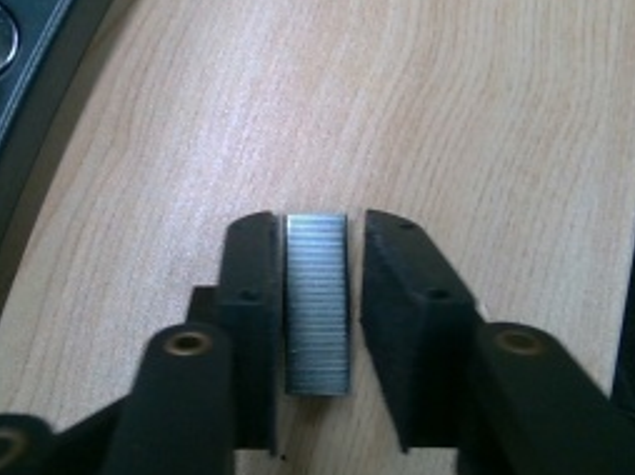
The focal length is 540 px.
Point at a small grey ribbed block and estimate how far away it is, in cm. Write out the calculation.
Position in the image: (316, 233)
Endpoints: (317, 216), (317, 393)
Span in pixels = 393 − 216 = 177 px
True span ≈ 3.2 cm
Depth = focal length × true span / span in pixels = 540 × 3.2 / 177 = 9.8 cm
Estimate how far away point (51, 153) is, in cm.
12.6
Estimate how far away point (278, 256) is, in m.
0.092
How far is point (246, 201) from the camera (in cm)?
12.0
